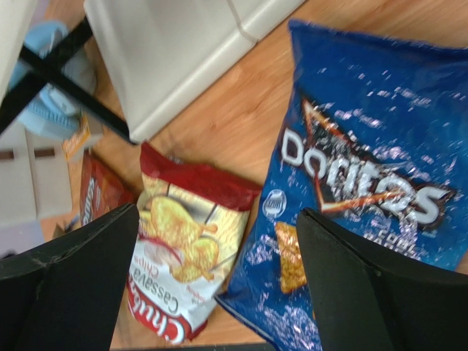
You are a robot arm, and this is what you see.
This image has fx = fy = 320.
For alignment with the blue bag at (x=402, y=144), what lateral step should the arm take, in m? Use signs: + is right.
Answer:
0.126
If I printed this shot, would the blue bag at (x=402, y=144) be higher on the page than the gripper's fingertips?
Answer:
yes
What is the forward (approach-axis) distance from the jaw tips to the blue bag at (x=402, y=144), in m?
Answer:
0.067
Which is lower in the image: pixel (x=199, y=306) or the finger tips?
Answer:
pixel (x=199, y=306)
